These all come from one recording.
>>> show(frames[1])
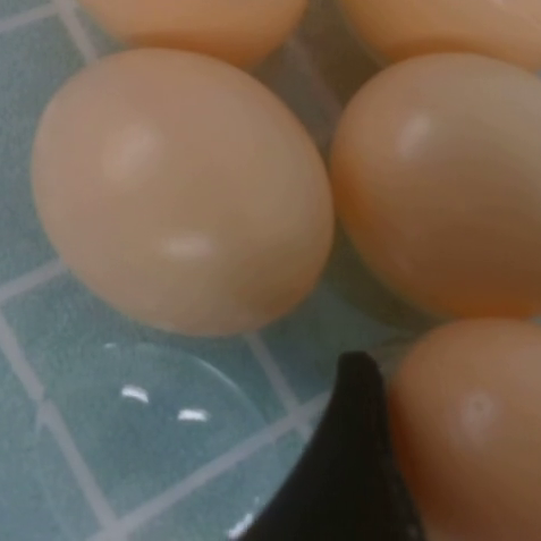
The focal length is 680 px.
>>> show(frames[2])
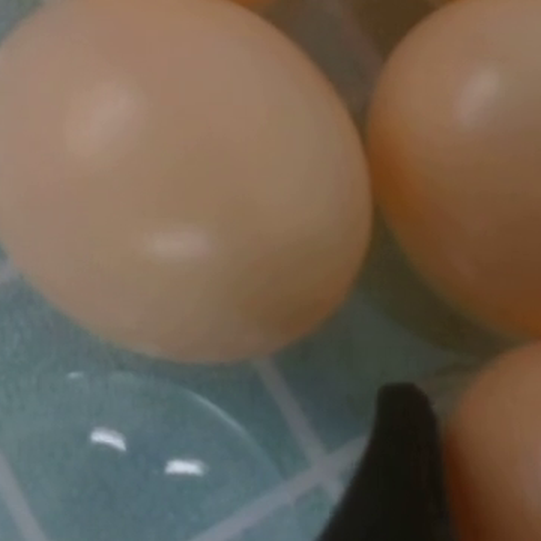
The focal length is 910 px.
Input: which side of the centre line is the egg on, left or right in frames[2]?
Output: Left
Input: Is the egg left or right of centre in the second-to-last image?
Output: Left
